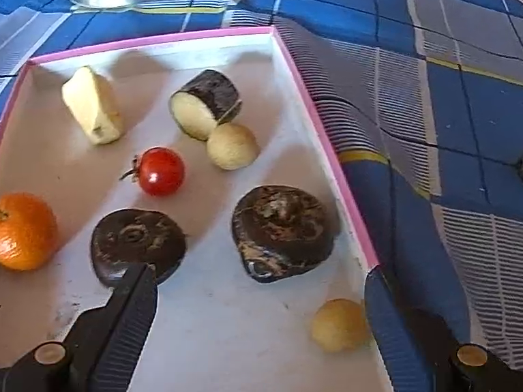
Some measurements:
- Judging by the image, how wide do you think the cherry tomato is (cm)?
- 2.8cm
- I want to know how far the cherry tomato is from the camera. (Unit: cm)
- 21.1cm
